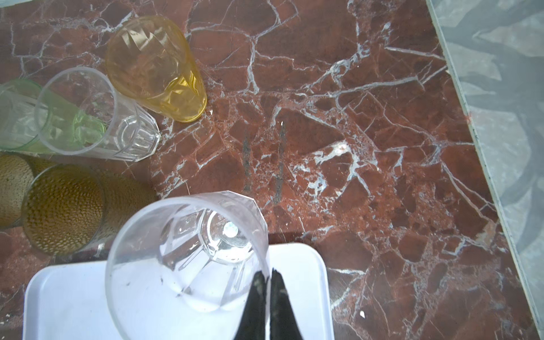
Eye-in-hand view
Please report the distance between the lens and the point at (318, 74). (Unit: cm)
About 27.6 cm
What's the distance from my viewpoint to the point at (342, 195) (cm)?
About 25.6 cm
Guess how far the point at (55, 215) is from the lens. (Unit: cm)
About 16.6 cm
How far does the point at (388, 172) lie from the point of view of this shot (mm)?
About 257 mm
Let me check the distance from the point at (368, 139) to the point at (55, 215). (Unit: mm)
About 347 mm
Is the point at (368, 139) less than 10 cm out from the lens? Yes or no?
No
